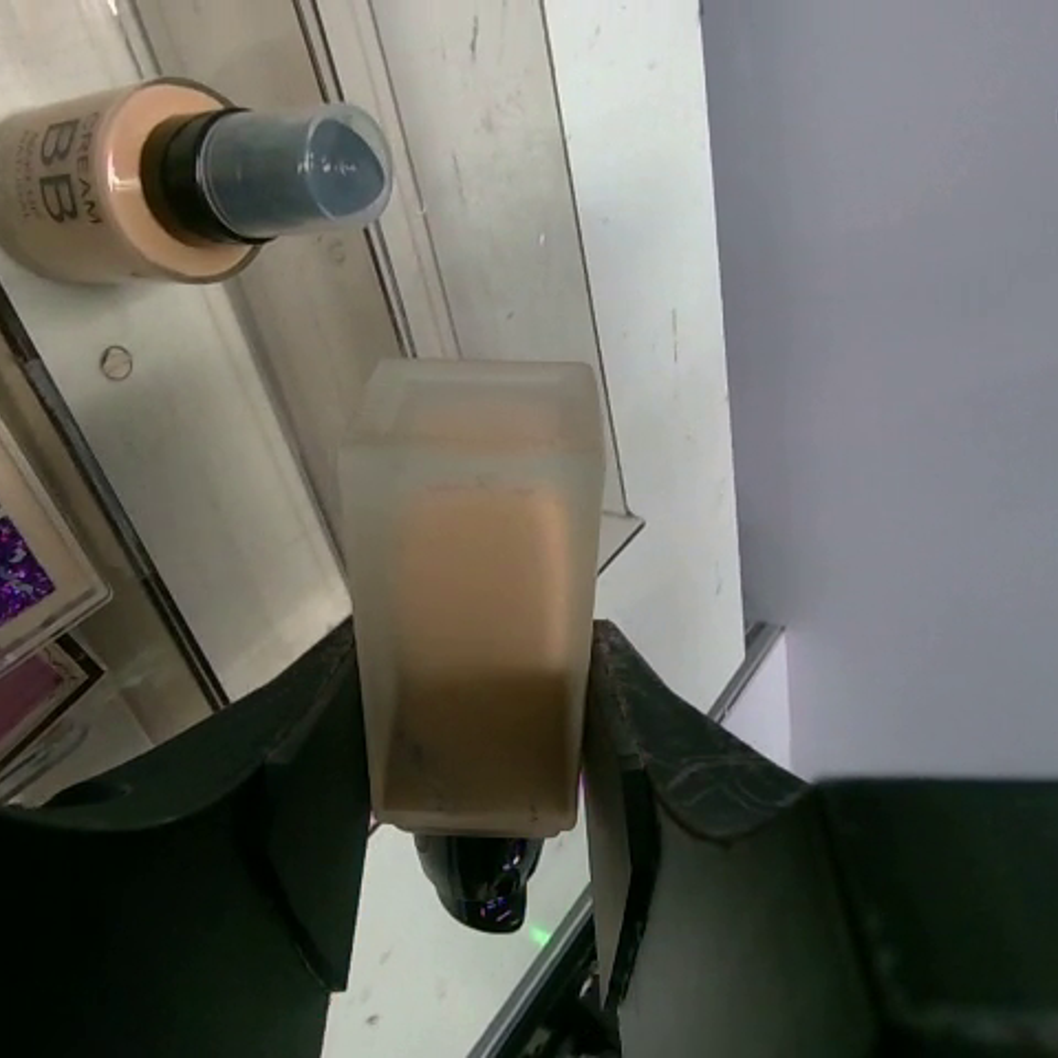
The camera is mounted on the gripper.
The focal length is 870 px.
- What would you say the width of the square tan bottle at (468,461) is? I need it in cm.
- 3.0 cm.
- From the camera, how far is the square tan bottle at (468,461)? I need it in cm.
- 10.0 cm.
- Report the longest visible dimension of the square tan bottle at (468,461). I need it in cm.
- 6.8 cm.
